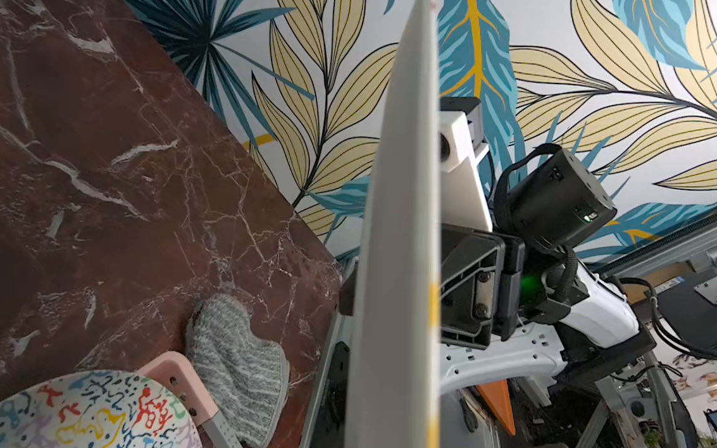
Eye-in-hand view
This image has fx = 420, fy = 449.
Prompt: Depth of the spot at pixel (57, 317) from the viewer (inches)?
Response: About 15 in

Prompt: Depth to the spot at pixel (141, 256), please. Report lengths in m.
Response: About 0.48 m

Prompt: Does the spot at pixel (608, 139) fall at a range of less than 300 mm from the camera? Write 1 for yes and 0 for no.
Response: 0

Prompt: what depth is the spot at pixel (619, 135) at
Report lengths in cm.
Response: About 69 cm

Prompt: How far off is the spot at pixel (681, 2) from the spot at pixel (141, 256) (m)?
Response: About 0.78 m

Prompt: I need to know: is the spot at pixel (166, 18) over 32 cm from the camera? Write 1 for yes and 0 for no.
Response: 1

